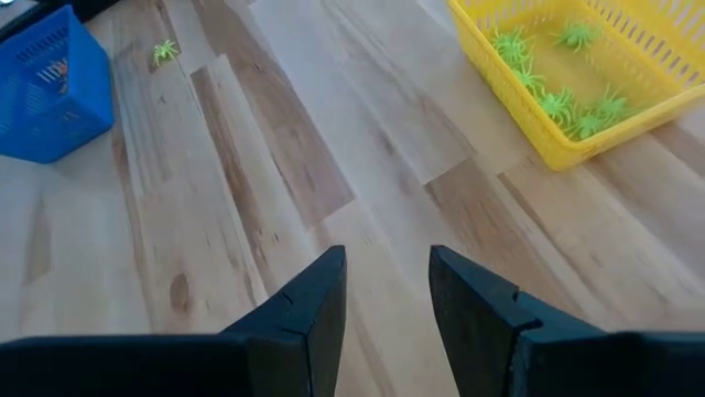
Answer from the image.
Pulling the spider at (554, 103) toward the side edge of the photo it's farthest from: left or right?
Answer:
Left
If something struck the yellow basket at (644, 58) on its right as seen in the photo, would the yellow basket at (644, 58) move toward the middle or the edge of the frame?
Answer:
The middle
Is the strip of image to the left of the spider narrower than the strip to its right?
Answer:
No
